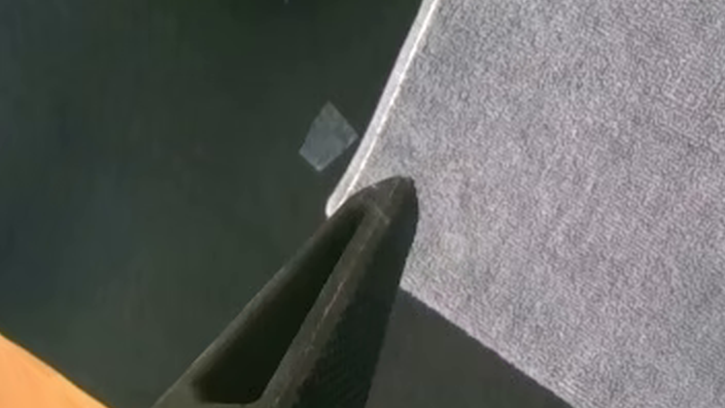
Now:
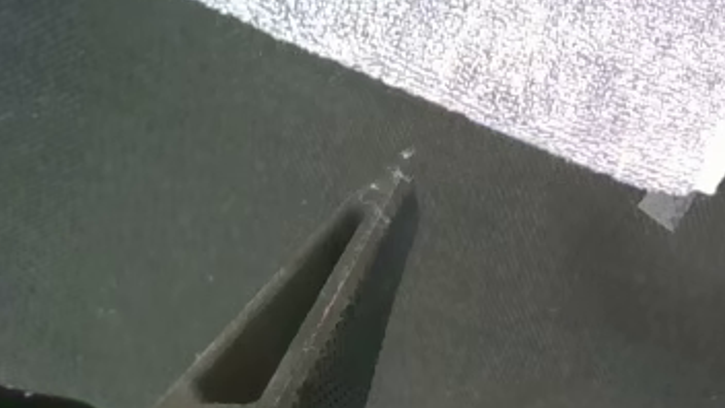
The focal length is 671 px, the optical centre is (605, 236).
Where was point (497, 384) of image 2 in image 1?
out of view
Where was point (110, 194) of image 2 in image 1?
out of view
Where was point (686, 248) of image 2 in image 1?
out of view
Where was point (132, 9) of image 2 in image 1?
out of view
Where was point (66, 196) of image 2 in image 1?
out of view
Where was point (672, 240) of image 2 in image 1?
out of view
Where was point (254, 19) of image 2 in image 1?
out of view
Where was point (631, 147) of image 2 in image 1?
out of view
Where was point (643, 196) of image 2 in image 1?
out of view
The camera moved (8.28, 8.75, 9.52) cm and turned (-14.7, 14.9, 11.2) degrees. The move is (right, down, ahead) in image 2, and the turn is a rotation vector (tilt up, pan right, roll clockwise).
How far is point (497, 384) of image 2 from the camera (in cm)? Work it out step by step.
Match in image 1: out of view, so can't triangulate
Depth by eye ≈ 23.5 cm
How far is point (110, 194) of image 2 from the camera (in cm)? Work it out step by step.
Match in image 1: out of view, so can't triangulate
Depth by eye ≈ 20.5 cm
